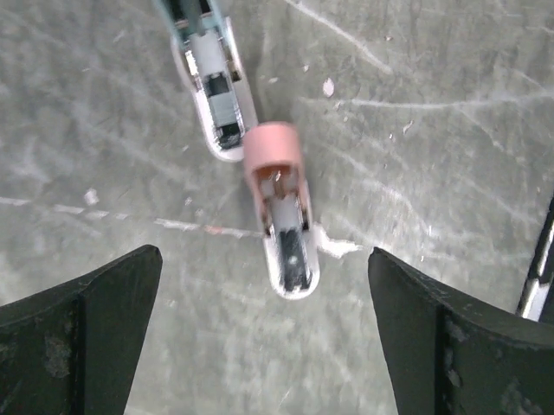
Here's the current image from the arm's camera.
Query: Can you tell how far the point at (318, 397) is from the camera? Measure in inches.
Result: 9.3 in
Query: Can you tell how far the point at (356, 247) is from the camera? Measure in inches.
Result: 8.4 in
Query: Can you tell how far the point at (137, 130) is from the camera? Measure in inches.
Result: 7.9 in
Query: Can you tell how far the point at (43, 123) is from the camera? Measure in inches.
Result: 7.8 in
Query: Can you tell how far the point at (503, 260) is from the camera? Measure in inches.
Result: 8.5 in
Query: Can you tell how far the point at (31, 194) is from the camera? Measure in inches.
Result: 8.2 in
